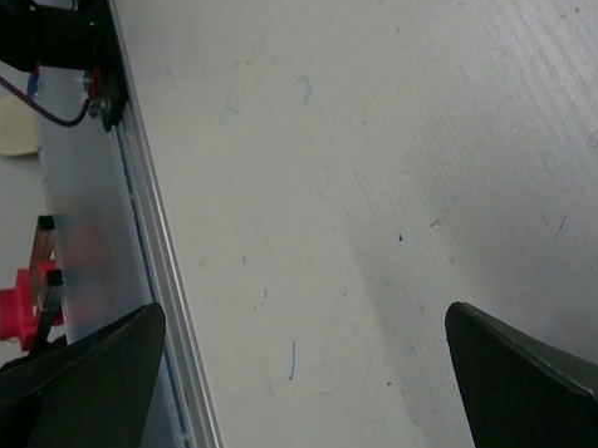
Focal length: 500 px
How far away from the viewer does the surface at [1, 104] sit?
91.0 in

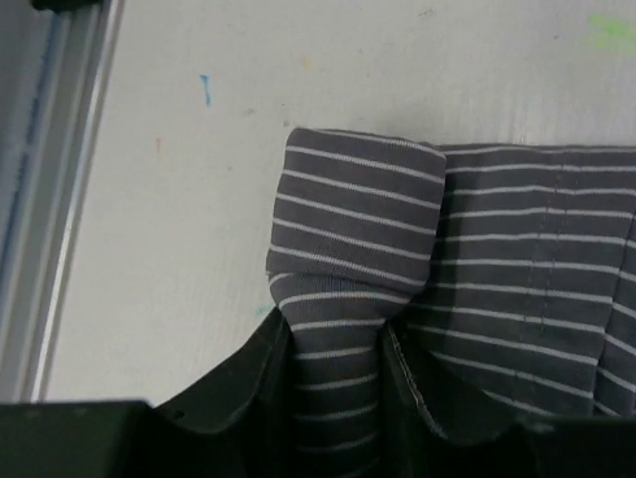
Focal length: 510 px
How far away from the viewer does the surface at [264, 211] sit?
7.7 in

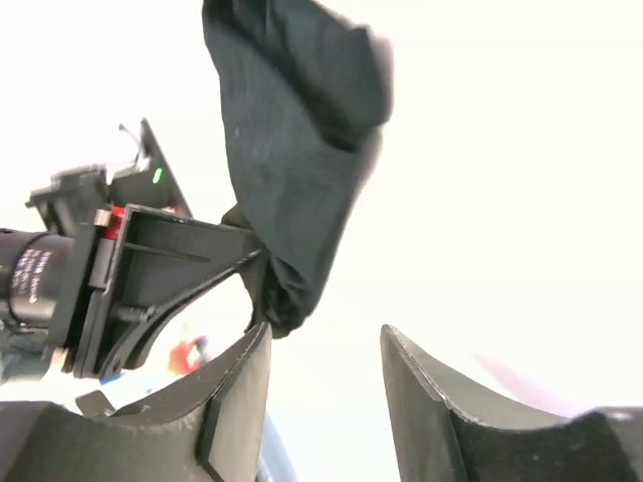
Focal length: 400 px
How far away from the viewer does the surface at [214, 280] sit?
9.6 in

